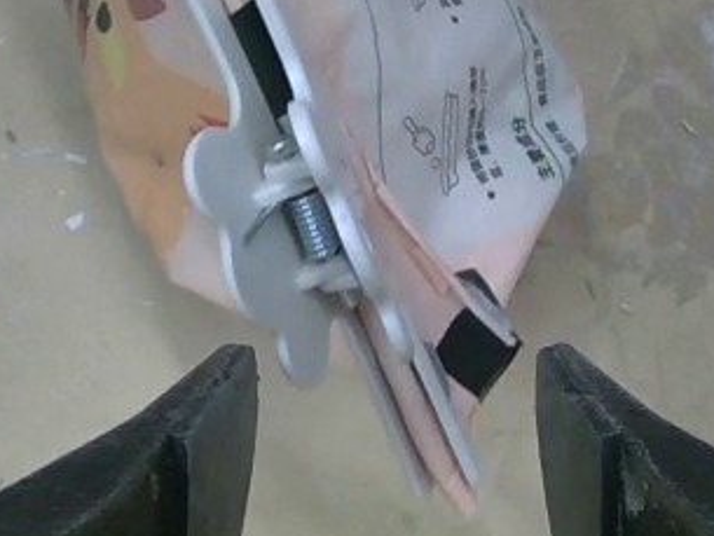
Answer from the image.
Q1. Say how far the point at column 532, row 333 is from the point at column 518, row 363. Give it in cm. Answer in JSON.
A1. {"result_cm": 1.2}

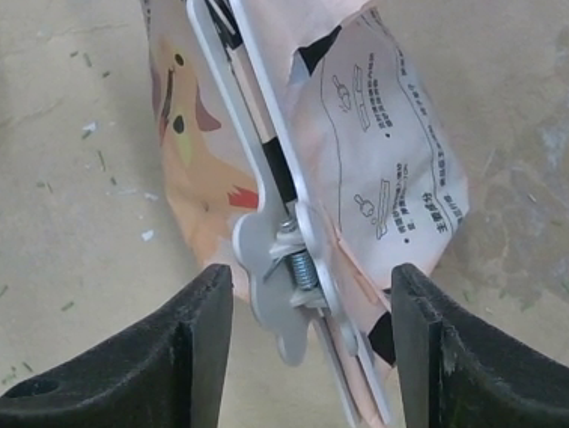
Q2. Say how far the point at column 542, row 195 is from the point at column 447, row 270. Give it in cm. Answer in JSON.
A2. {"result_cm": 6.8}

